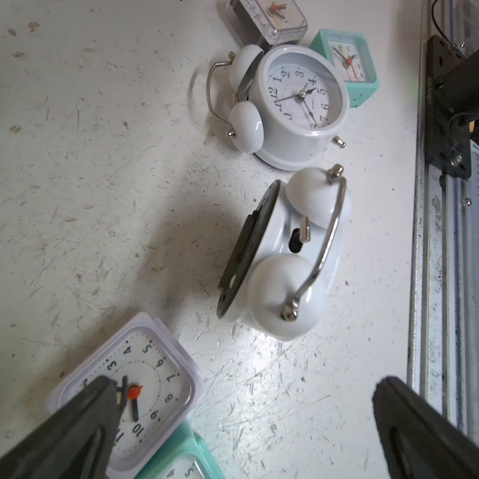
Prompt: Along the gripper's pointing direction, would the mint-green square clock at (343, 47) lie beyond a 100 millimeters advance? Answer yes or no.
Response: yes

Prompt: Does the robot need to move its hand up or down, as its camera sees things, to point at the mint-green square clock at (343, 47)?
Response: up

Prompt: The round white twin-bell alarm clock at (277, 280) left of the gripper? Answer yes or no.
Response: no

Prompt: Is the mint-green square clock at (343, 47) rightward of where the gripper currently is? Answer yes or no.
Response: yes

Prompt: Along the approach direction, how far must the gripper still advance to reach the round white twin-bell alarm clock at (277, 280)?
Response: 31 millimeters

